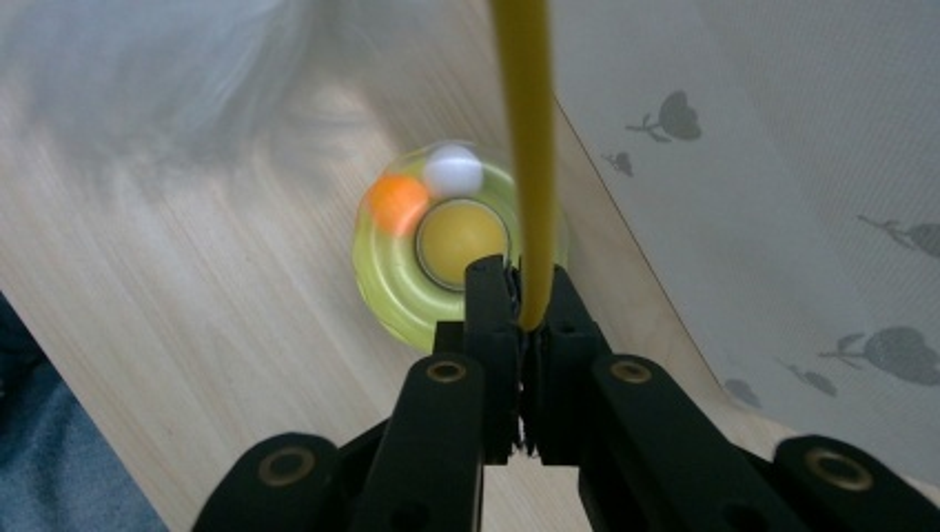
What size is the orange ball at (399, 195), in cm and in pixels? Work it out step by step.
Real size ≈ 2.2 cm
Edges: (381, 227), (411, 177)
Size in pixels = √((411 - 381)² + (227 - 177)²) = 58 px
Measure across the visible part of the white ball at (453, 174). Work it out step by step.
Real size ≈ 2.1 cm
Edges: (453, 145), (453, 196)
Size in pixels = 196 - 145 = 51 px
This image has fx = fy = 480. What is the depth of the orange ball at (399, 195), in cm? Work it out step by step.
Distance = focal length · real size / size in pixels = 480 · 2.2 / 58 = 18.2 cm
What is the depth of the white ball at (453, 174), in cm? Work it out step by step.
Distance = focal length · real size / size in pixels = 480 · 2.1 / 51 = 19.8 cm
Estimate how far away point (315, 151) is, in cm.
23.1
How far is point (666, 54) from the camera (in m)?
0.159
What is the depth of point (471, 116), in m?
0.241
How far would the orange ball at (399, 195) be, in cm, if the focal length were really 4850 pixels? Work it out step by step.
Distance = focal length · real size / size in pixels = 4850 · 2.2 / 58 = 184.0 cm
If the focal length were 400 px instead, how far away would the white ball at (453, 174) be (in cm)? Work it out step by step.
Distance = focal length · real size / size in pixels = 400 · 2.1 / 51 = 16.5 cm
